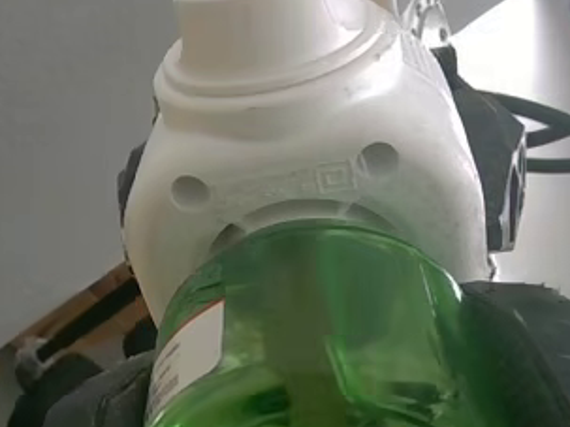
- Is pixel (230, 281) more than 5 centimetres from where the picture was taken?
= Yes
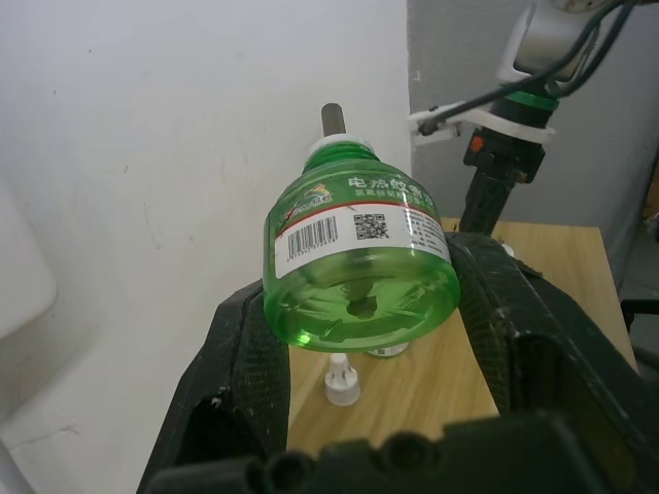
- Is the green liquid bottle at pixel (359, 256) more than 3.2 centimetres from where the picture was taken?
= Yes
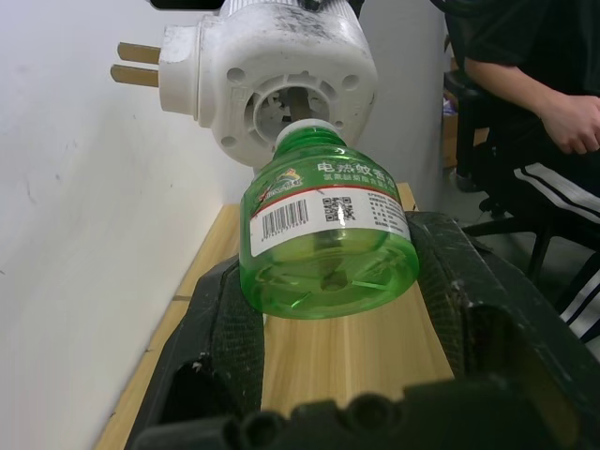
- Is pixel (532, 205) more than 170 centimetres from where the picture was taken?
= No
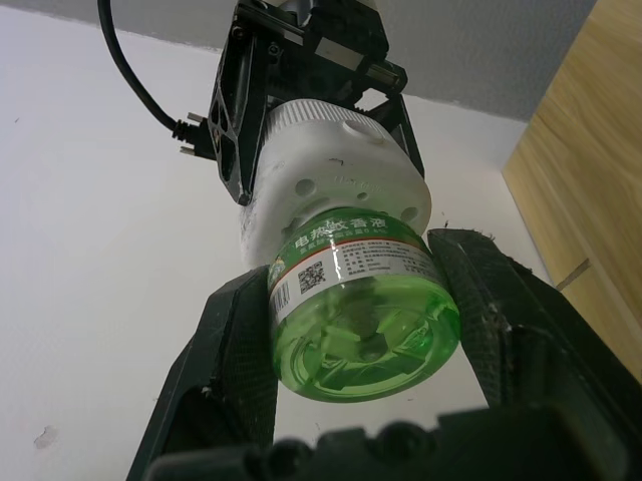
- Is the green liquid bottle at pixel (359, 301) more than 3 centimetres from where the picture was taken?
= Yes
